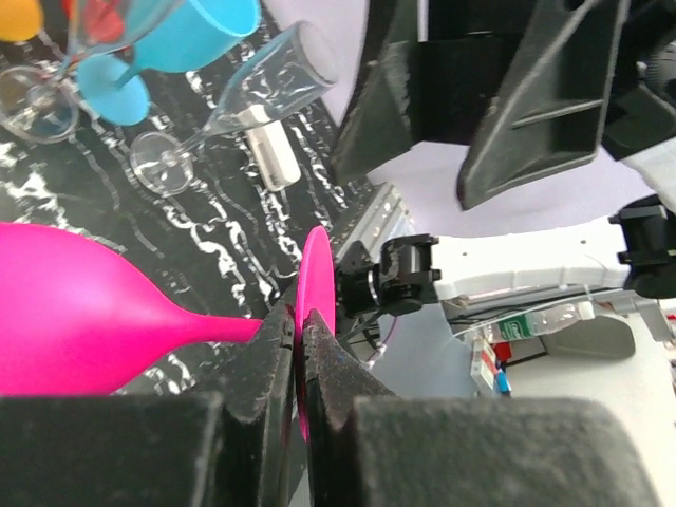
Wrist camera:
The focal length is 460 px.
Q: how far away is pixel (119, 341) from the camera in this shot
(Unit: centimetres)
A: 15.1 cm.
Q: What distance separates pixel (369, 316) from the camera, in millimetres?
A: 629 mm.
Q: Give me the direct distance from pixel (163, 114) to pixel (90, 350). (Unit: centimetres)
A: 38.9 cm.
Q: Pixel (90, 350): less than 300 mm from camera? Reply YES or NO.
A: YES.
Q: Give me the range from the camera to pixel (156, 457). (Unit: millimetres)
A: 30 mm.
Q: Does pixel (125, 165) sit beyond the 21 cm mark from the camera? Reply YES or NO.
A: YES.
